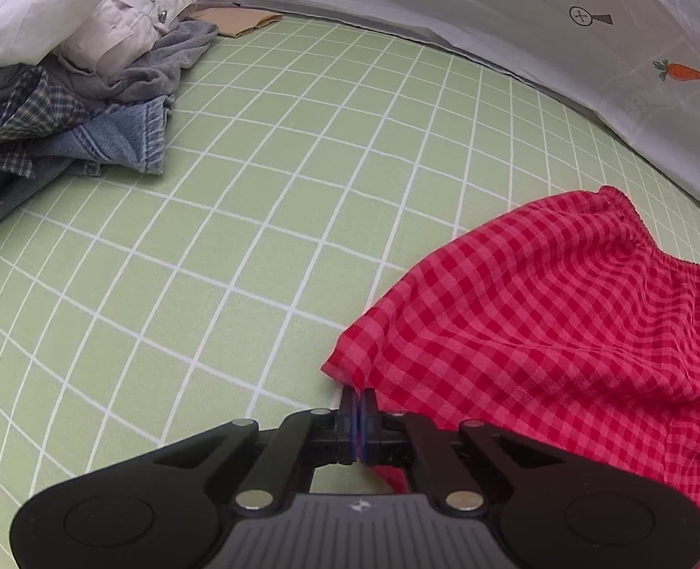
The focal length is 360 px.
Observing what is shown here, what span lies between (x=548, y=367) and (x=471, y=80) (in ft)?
1.037

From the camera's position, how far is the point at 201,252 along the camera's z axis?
0.193 metres

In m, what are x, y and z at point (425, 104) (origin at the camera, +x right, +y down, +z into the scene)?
(0.066, -0.163, 0.286)

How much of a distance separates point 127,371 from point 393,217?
0.179 metres

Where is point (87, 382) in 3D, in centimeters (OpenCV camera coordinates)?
(-14.5, 5.1, 15.0)

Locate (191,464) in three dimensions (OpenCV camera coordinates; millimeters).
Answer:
(-38, 42, 70)

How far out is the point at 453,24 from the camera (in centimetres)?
33.3

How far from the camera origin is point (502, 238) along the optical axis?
0.618 feet

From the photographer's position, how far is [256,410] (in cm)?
15.7

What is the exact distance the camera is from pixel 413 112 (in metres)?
0.276

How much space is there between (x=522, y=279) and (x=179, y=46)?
1.232ft

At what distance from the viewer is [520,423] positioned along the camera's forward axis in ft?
0.489

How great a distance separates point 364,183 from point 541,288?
13.1 centimetres

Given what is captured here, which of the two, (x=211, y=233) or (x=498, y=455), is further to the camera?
(x=211, y=233)

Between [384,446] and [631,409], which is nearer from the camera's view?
[384,446]

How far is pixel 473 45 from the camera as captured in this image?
34.2cm

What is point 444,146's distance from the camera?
10.16 inches

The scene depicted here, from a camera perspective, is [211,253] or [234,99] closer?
[211,253]

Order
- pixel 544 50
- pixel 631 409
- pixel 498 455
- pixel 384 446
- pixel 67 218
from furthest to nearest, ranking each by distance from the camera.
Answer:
pixel 544 50 > pixel 67 218 > pixel 631 409 > pixel 384 446 > pixel 498 455

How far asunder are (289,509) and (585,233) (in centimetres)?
23.9

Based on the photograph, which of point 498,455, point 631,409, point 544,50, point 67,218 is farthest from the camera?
point 544,50

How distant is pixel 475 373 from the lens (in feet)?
0.498

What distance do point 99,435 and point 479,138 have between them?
34.1cm
